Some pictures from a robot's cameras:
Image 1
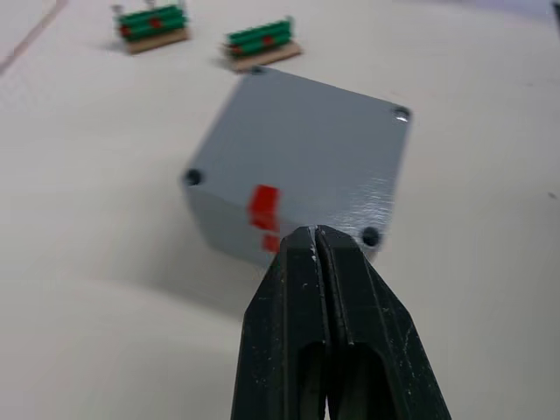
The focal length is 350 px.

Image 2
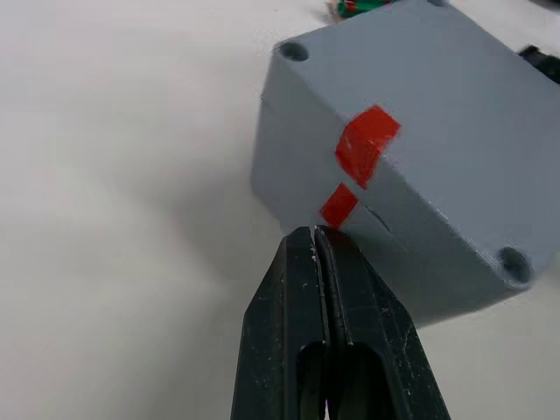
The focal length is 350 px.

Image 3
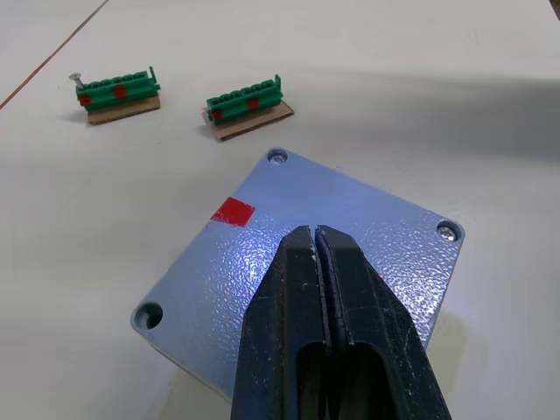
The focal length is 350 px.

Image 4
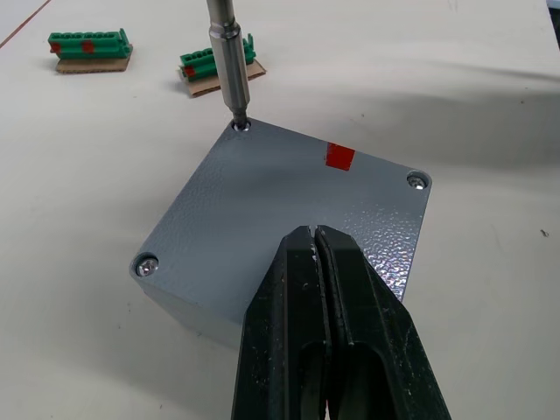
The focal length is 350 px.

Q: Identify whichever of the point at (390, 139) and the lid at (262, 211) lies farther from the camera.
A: The point at (390, 139).
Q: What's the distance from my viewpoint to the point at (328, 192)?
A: 10.1 cm.
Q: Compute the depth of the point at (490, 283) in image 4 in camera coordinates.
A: 12.8 cm.
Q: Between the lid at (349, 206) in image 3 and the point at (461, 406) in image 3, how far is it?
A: 7.1 cm.
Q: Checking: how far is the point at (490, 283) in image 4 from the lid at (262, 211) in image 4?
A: 9.4 cm.
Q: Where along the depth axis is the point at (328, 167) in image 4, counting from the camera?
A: 10.5 cm.
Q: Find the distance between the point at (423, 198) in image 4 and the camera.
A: 11.0 cm.
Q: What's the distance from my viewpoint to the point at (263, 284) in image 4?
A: 8.0 cm.
